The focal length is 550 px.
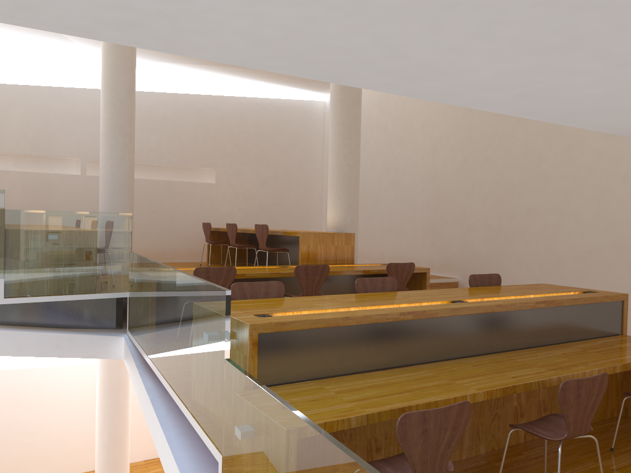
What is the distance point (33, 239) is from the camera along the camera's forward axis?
485 centimetres

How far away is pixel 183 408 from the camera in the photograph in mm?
3228

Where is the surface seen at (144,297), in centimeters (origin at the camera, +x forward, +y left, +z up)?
(452, 142, -50)

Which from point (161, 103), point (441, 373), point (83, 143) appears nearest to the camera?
point (441, 373)

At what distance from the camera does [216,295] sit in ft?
8.70

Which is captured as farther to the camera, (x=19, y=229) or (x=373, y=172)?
(x=373, y=172)

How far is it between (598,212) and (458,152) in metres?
2.26

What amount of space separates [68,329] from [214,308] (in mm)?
3195

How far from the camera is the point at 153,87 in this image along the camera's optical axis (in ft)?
30.0

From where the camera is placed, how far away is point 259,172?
33.0 ft

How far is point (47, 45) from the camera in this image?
8070mm

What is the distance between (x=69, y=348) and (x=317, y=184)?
645 centimetres

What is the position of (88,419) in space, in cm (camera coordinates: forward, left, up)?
(866, 360, -291)

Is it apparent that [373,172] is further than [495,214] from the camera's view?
Yes

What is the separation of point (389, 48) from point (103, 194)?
7069 mm

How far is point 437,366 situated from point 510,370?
0.40m

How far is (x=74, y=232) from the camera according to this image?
505 centimetres

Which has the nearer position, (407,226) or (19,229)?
(19,229)

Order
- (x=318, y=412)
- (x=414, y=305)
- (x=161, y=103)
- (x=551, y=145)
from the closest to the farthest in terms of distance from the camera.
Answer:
(x=318, y=412)
(x=414, y=305)
(x=551, y=145)
(x=161, y=103)

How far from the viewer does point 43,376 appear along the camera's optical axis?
27.3ft

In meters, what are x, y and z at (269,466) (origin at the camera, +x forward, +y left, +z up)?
(2.01, 0.17, -0.85)

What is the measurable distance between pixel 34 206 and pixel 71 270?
377cm

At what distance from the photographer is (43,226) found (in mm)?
4895
